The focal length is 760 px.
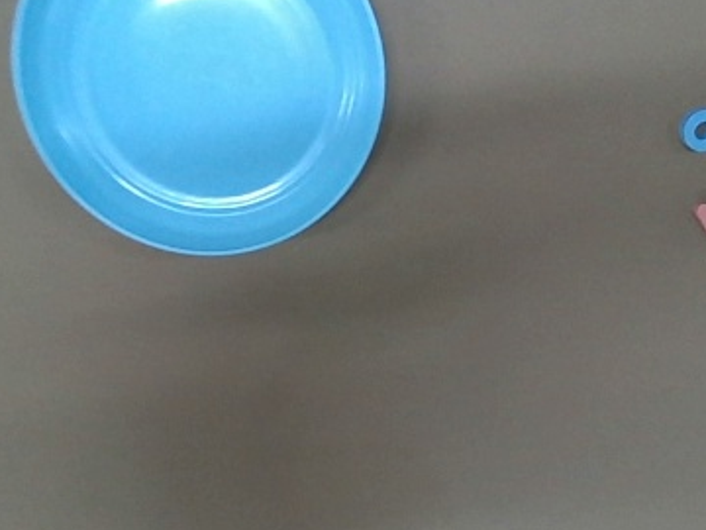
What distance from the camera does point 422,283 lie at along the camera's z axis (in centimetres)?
47.6

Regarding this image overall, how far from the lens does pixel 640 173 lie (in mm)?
457

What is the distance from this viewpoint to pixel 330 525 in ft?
1.754

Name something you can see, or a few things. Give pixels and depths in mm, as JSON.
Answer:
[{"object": "blue plate", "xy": [197, 63], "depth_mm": 424}]

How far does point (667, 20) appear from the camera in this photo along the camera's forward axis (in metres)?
0.427

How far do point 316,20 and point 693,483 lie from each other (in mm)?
407

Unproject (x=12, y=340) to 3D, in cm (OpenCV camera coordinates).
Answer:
(-21.5, 4.8, 48.1)

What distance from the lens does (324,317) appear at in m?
0.482

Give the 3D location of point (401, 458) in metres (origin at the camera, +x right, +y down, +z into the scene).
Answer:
(0.033, 0.132, 0.518)

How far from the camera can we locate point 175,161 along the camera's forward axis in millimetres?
440

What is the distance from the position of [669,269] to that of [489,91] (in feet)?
0.540

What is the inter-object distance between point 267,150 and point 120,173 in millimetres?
86

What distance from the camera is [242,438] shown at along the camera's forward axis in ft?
1.671

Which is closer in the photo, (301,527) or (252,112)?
(252,112)

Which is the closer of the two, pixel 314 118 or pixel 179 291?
pixel 314 118

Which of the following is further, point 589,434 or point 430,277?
point 589,434

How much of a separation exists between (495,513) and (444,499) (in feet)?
0.128

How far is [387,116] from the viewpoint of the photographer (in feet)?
1.444
